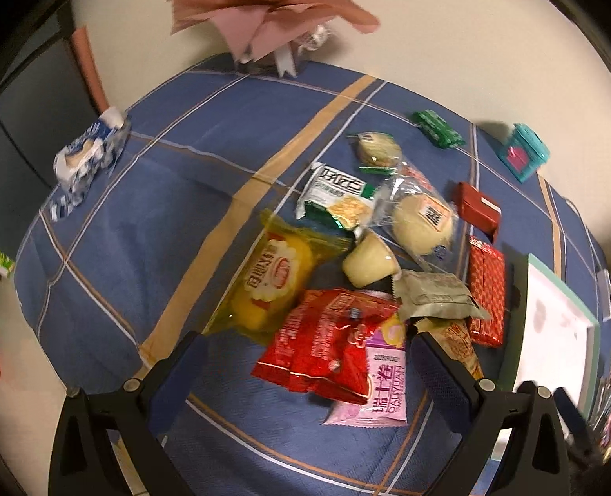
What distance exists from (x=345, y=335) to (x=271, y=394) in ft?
0.29

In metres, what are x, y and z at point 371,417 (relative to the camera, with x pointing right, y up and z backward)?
(0.045, -0.115, -0.130)

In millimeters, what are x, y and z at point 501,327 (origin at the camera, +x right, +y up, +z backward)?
(203, -77, -177)

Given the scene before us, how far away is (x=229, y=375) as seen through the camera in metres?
0.16

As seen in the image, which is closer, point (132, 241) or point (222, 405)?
point (222, 405)

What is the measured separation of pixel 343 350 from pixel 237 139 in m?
0.28

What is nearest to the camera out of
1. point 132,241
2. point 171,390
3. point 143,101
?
point 171,390

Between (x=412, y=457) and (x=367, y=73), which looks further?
(x=367, y=73)

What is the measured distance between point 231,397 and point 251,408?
0.02 m

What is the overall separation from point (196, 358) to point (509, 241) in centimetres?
35.8

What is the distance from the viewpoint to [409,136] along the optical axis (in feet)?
1.00

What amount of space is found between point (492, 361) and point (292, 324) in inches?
8.46

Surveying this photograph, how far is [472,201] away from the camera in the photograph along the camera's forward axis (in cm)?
23.0

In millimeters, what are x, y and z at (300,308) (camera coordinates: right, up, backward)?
(-3, -36, -140)

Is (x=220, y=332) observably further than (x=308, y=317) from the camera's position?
Yes

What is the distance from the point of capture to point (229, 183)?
24.6 cm

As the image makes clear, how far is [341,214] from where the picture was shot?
20.7 cm

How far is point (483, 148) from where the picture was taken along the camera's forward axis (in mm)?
324

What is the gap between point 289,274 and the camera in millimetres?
155

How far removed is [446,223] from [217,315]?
0.694 ft

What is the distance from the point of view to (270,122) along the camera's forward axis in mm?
300

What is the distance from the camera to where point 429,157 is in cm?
28.6

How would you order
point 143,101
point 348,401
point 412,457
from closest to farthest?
point 348,401 → point 412,457 → point 143,101
